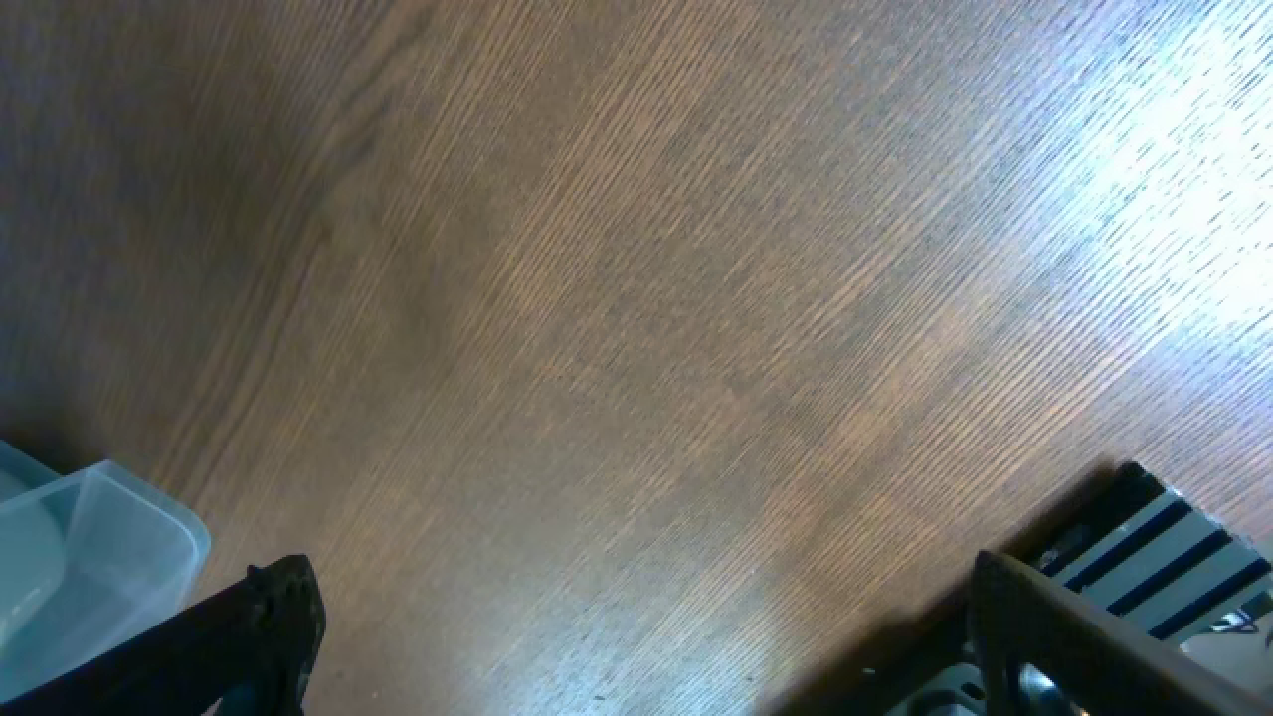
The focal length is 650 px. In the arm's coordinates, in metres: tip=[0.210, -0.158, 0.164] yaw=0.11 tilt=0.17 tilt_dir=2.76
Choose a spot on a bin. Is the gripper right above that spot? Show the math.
Bin: pixel (80, 537)
Where the gripper would land: (701, 293)
Gap right in the image ≈ -0.332 m
Gap up in the image ≈ -0.147 m
Image right, in the arm's axes = (cos(yaw), sin(yaw)) = (cos(0.11), sin(0.11)) = (0.994, 0.110)
Image up, in the arm's axes = (-sin(yaw), cos(yaw)) = (-0.110, 0.994)
Move = gap right · image right + gap up · image up = -0.332 · (0.994, 0.110) + (-0.147) · (-0.110, 0.994) = (-0.314, -0.183) m
Goal = tip + move = (0.210, -0.158) + (-0.314, -0.183) = (-0.104, -0.341) m
Length of the move = √((-0.314)² + (-0.183)²) = 0.363 m
Lined up (within 0.02 m)? 0.363 ≥ 0.02, so no
